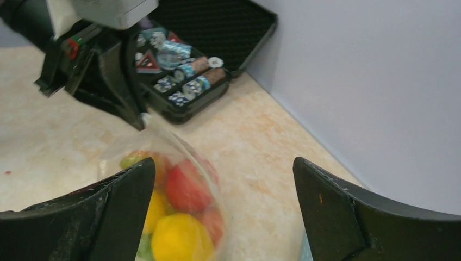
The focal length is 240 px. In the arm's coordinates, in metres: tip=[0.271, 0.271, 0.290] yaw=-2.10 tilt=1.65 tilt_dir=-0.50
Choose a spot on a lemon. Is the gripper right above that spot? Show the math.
Lemon: at (181, 240)
Spot straight below the gripper: (179, 249)
Gap right in the image ≈ 0.000 m
Gap up in the image ≈ 0.009 m
Image right, in the arm's axes = (cos(yaw), sin(yaw)) = (cos(-2.10), sin(-2.10)) = (-0.505, -0.863)
Image up, in the arm's axes = (-sin(yaw), cos(yaw)) = (0.863, -0.505)
Move = gap right × image right + gap up × image up = 0.000 × (-0.505, -0.863) + 0.009 × (0.863, -0.505) = (0.008, -0.005) m
New position = tip + move = (0.271, 0.271) + (0.008, -0.005) = (0.279, 0.266) m
Distance to move = √(0.008² + (-0.005)²) = 0.009 m
Lined up (within 0.02 m)? 0.009 < 0.02, so yes
